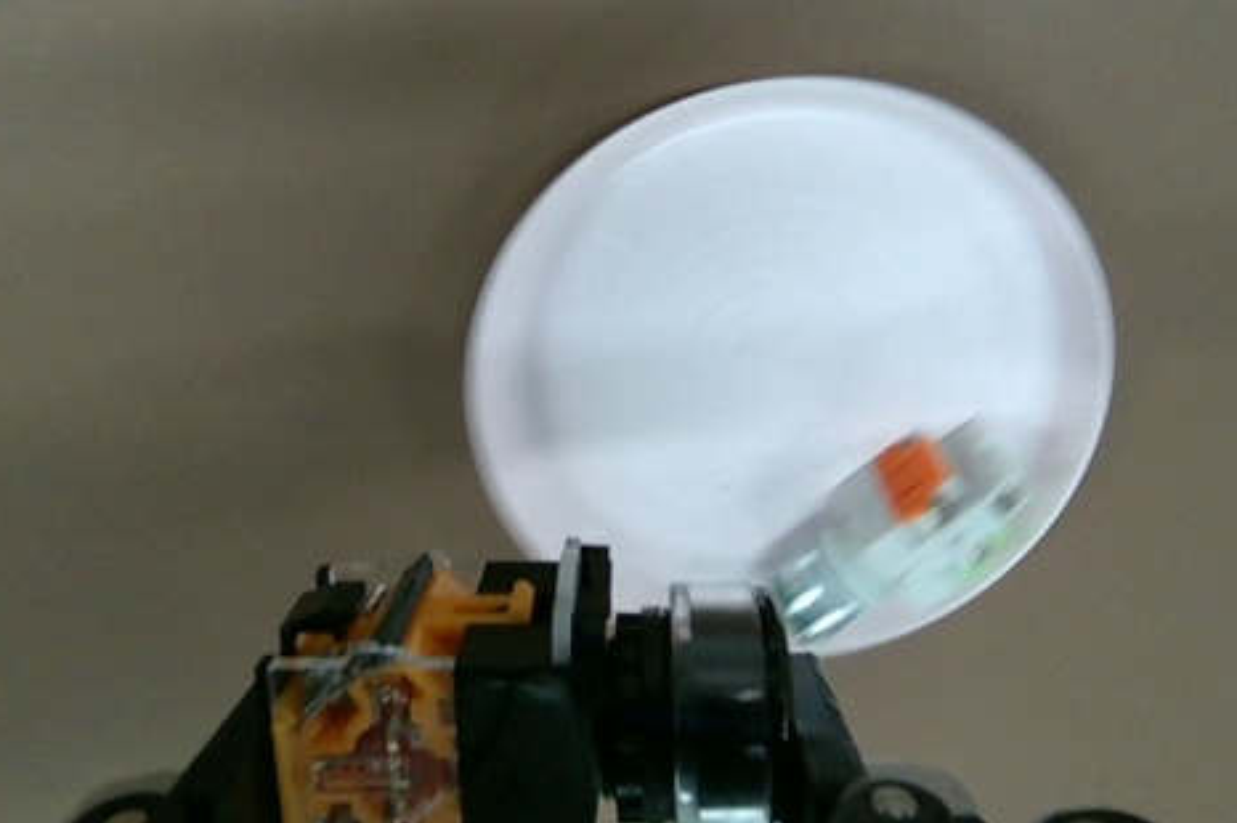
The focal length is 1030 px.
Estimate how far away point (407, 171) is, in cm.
29.8
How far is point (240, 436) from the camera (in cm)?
33.1
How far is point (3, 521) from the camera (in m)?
0.345
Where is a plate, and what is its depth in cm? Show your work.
Position in the image: (795, 274)
Opposite edges: (484, 291), (1103, 418)
Size in pixels = sqrt((1103 - 484)^2 + (418 - 291)^2) = 632 px
Real size: about 18.6 cm
Distance from the camera = focal length * real size / size in pixels = 1030 * 18.6 / 632 = 30.3 cm
